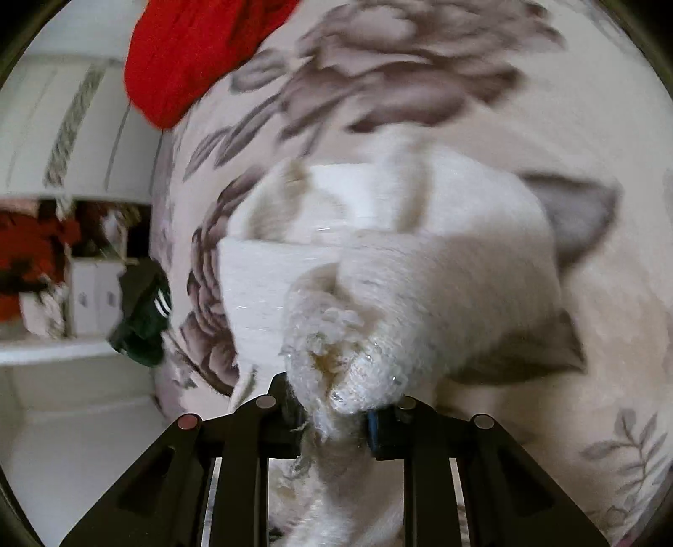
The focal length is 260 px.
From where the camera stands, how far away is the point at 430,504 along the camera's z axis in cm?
4.0

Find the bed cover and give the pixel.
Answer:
[420, 84]

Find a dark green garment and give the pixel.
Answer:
(142, 324)

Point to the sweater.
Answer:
[420,274]
